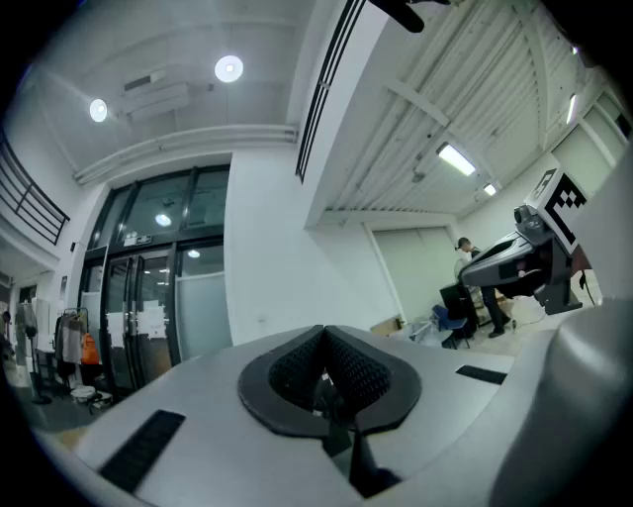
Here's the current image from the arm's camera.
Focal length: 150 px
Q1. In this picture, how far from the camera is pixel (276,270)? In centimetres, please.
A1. About 188.8 centimetres.

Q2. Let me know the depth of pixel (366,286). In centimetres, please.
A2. About 217.3 centimetres.

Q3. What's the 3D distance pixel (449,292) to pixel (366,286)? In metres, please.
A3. About 1.682 metres.

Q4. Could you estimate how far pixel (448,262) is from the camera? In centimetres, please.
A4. About 327.2 centimetres.

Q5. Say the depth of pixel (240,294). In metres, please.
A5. About 1.637 metres.

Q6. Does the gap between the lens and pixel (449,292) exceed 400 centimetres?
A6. No.

